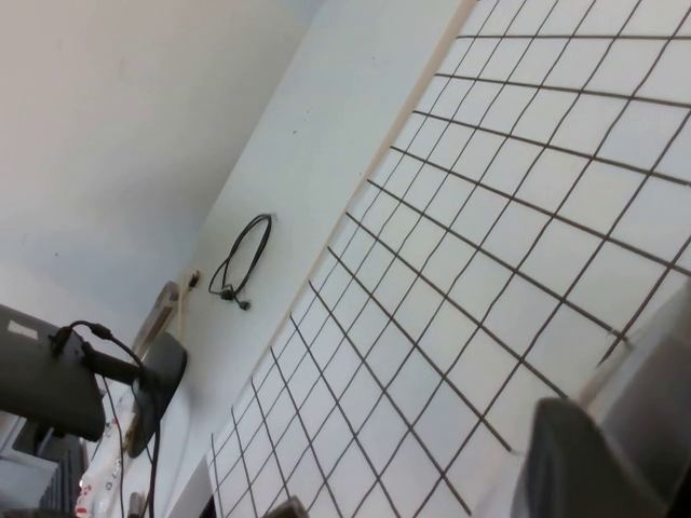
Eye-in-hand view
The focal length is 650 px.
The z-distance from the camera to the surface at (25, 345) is 82.7cm.
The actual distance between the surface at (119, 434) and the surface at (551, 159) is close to 78.3cm.
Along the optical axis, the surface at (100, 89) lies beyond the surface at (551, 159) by 77.5cm.
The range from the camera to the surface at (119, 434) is 97.0cm.
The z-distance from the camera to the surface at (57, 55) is 115.4cm.
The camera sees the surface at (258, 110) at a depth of 129.0cm.
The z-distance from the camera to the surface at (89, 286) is 132.6cm.
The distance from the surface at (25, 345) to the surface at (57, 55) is 58.3cm.
